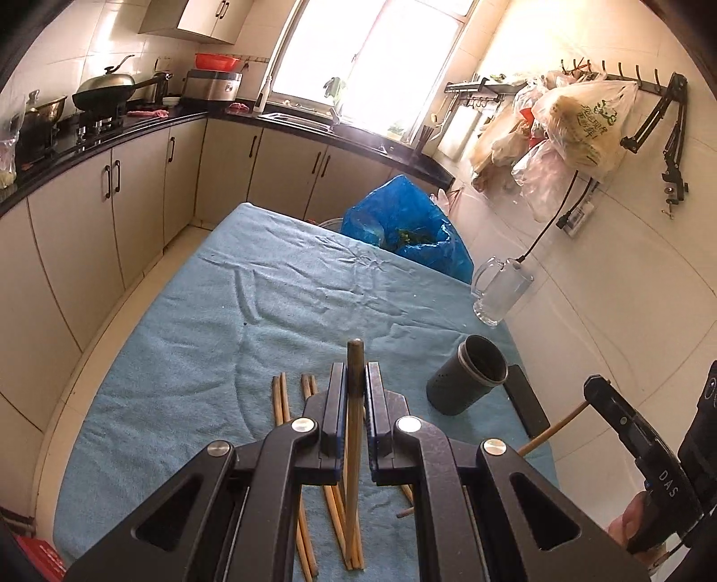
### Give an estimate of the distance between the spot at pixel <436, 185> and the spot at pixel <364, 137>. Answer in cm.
50cm

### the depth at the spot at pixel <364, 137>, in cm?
141cm

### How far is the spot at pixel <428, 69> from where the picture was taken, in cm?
140cm

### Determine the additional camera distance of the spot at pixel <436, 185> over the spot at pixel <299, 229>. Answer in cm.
83cm

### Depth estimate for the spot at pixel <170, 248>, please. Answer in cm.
135cm

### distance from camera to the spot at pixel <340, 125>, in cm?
139cm

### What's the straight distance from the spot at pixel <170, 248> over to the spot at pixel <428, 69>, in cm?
211cm

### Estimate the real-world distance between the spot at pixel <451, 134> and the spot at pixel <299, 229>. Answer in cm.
144cm

